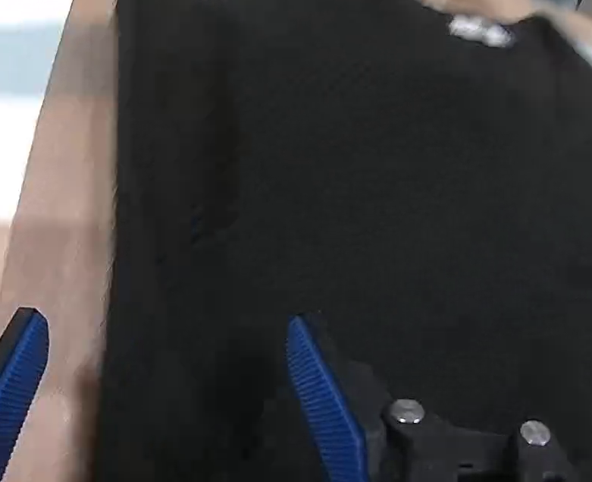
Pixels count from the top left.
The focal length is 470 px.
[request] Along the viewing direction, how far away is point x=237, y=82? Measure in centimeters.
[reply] 22.1 cm
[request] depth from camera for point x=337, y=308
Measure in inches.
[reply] 7.2 in
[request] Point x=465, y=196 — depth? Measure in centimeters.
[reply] 23.0 cm
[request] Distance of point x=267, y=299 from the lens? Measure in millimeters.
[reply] 178 mm
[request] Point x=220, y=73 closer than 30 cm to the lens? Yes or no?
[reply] yes
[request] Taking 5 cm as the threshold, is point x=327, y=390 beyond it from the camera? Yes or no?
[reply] yes
